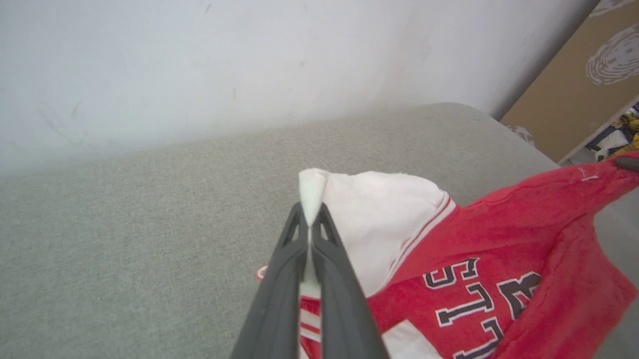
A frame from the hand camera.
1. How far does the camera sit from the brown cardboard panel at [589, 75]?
around 69.8 centimeters
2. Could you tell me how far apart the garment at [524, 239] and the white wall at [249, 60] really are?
around 44.6 centimeters
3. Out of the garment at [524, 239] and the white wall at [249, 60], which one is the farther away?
the white wall
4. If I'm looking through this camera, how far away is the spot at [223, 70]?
around 39.4 centimeters
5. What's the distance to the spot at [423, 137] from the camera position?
around 38.3 centimeters
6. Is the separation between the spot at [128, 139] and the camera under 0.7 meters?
yes
